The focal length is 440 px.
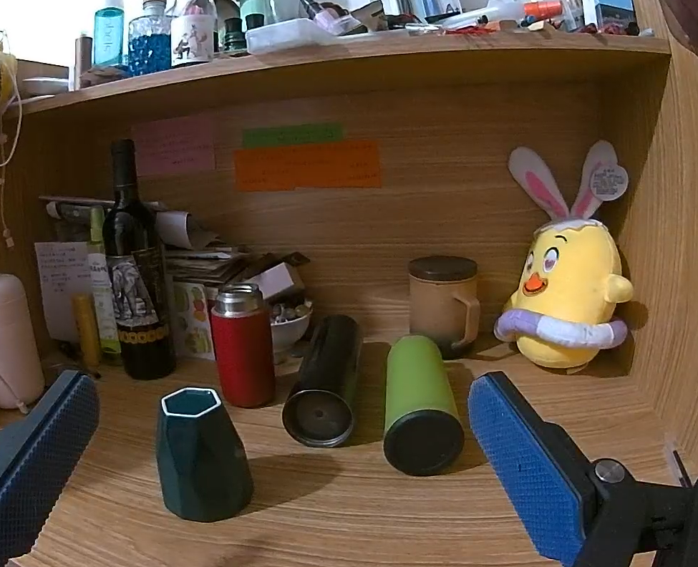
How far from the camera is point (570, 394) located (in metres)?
0.445

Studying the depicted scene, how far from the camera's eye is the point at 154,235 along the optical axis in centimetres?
48.6

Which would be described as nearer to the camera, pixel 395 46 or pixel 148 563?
pixel 148 563

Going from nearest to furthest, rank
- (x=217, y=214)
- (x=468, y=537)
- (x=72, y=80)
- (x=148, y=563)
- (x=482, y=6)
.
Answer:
1. (x=148, y=563)
2. (x=468, y=537)
3. (x=72, y=80)
4. (x=482, y=6)
5. (x=217, y=214)

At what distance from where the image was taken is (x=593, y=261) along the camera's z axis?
440 mm

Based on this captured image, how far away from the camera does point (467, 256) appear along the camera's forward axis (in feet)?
1.990

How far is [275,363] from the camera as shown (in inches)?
21.98

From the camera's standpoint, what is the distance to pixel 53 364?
518 mm

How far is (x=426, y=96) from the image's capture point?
1.809ft

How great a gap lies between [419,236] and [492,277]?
0.121 m

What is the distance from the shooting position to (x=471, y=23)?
0.346m

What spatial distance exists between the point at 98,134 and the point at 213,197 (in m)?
0.239

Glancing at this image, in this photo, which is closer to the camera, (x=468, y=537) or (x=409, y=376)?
(x=468, y=537)

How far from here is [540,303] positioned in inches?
18.57

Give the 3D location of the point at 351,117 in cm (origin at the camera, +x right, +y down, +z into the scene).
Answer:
(0.8, -22.5, 57.4)

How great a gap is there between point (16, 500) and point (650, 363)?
0.532 m

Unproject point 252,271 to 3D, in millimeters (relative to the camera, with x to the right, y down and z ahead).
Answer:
(-128, -15, 576)

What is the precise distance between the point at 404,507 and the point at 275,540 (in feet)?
0.327

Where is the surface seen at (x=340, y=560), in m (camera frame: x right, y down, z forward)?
(0.001, 0.188, 0.258)

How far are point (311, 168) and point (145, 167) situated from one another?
274 mm

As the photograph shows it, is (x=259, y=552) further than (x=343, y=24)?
No

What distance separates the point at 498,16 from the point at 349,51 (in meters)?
0.148

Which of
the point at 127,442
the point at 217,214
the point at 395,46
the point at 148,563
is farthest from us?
the point at 217,214
